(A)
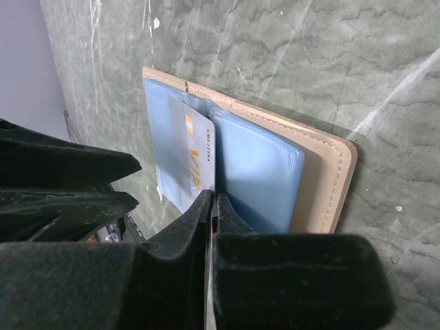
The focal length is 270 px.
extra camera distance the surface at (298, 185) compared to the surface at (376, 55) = 0.029 metres
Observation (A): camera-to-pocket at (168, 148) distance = 0.189 metres
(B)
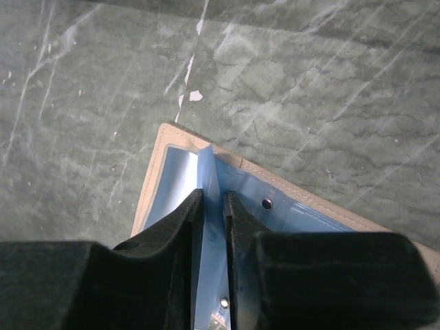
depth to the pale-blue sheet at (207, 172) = 0.155 metres
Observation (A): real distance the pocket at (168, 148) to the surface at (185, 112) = 0.042 metres
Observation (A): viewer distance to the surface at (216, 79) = 0.136 metres
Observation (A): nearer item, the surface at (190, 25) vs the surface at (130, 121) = The surface at (190, 25)
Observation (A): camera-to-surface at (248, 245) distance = 0.034 metres
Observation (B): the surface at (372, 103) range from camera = 0.116 metres
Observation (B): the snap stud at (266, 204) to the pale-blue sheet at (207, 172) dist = 0.037 metres
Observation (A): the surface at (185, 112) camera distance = 0.155 metres
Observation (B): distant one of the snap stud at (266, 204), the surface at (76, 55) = The surface at (76, 55)
